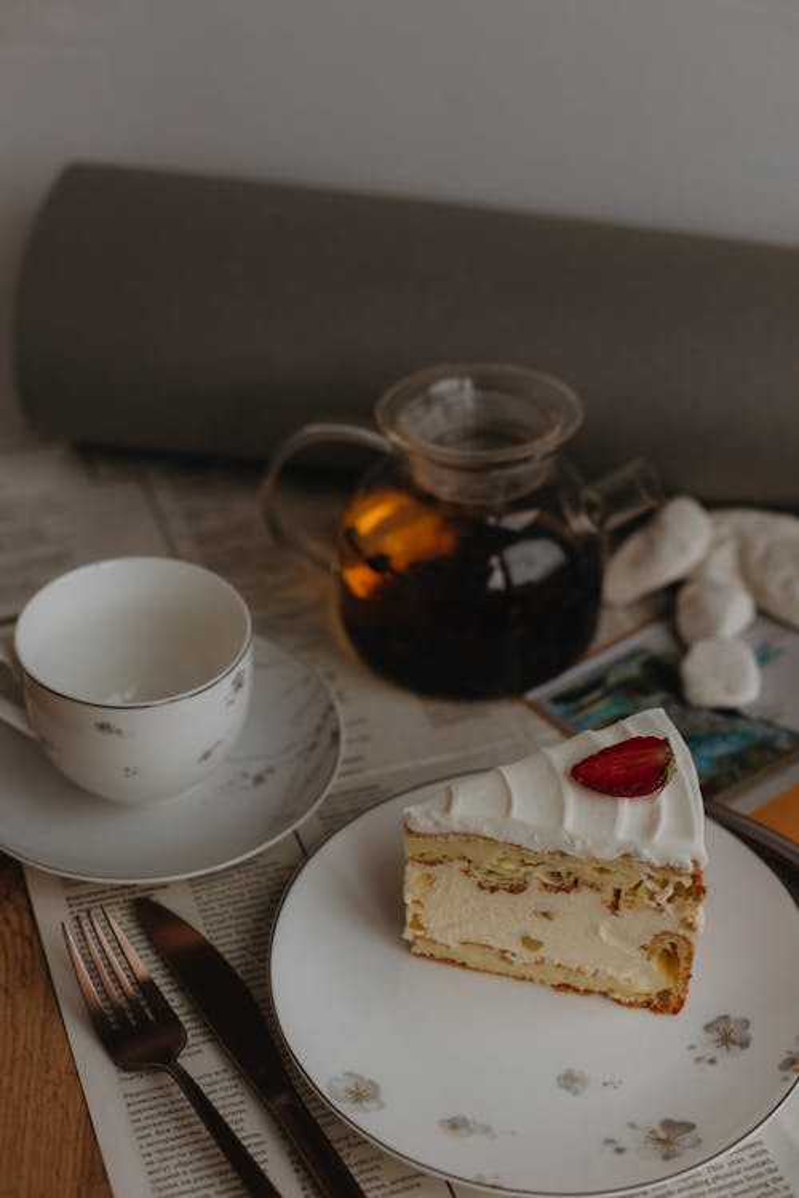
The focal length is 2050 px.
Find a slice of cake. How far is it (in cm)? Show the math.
Pixel: (568, 866)
Opposite edges: (405, 898), (702, 840)
Size in the image = √((702 - 405)² + (898 - 840)²) = 303 px
Actual size ≈ 10.0 cm
Depth = focal length × actual size / size in the image = 2050 × 10.0 / 303 = 67.7 cm
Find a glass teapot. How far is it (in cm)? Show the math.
Pixel: (470, 531)
Opposite edges: (461, 697), (477, 364)
Size in the image = √((477 - 461)² + (697 - 364)²) = 333 px
Actual size ≈ 12.9 cm
Depth = focal length × actual size / size in the image = 2050 × 12.9 / 333 = 79.4 cm
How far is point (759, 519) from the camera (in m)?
0.88
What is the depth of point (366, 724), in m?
0.80
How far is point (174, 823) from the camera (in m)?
0.74
